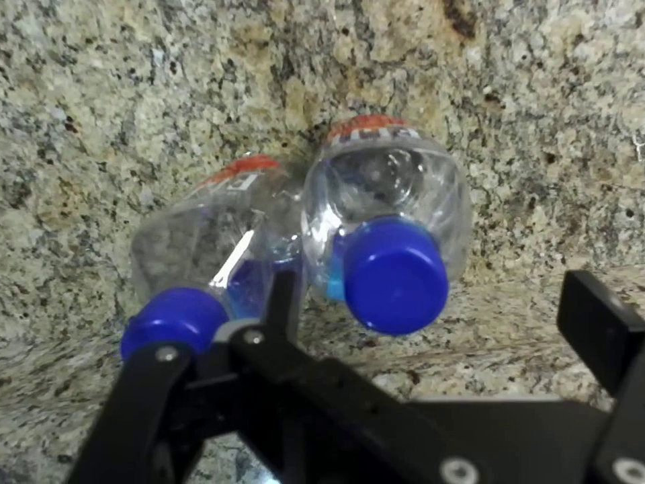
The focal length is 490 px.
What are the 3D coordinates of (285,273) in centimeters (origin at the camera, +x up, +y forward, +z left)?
(-1.0, 16.1, 1.2)

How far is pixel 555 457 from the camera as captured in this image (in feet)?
0.265

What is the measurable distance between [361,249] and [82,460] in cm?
8.4

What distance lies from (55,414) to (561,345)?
10.09 inches

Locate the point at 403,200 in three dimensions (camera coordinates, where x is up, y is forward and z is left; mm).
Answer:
(14, 171, -28)

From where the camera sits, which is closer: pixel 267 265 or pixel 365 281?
pixel 365 281

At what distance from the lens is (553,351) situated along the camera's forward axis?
23.1 cm

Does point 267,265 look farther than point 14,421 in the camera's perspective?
No

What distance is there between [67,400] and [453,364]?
0.207m

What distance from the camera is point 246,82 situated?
0.294m

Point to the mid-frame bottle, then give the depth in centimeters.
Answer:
(388,225), 14.9 centimeters

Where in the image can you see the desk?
(580, 134)

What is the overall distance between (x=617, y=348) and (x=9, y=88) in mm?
342

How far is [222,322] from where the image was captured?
0.157 m

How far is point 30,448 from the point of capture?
250 millimetres

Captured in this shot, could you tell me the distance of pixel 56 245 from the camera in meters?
0.339

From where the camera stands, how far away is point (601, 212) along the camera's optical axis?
0.307 meters

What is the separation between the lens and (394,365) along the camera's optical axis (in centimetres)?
24.3

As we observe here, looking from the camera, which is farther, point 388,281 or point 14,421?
point 14,421
